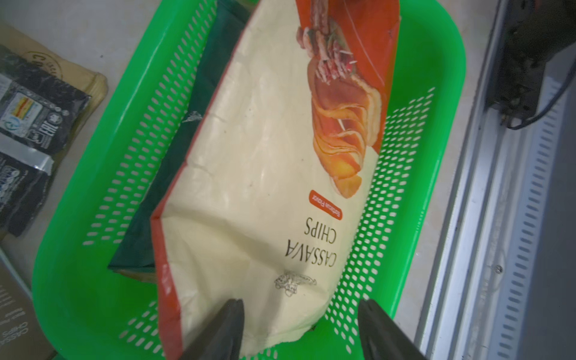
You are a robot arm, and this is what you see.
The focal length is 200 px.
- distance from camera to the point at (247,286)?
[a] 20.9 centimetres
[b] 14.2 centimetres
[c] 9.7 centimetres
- c
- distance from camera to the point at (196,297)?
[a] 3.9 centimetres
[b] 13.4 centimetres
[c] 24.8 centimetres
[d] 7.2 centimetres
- d
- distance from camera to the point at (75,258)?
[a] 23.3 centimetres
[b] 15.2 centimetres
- b
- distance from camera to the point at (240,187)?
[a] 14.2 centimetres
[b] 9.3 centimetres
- b
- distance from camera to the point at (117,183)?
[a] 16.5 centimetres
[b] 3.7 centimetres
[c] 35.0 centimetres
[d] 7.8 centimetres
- a
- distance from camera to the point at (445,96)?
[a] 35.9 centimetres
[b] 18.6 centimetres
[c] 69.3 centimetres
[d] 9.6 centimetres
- b
